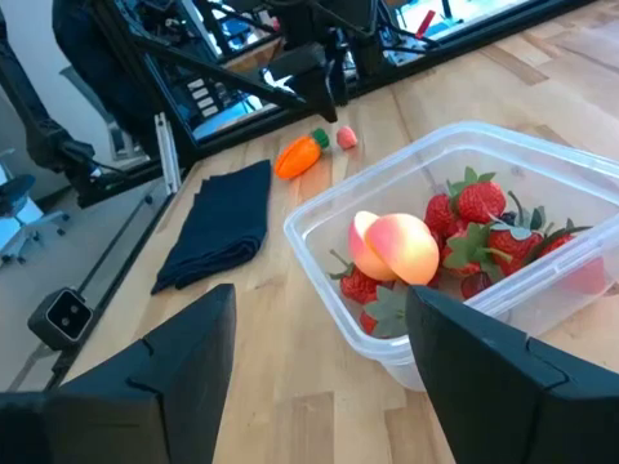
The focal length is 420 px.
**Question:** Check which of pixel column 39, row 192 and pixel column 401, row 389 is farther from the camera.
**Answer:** pixel column 39, row 192

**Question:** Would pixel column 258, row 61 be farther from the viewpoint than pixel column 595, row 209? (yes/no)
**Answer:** yes

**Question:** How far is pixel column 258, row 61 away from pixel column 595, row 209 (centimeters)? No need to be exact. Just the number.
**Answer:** 177

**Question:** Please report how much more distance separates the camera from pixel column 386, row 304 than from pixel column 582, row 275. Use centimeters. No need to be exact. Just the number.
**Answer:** 4

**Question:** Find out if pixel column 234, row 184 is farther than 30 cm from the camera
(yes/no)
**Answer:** yes

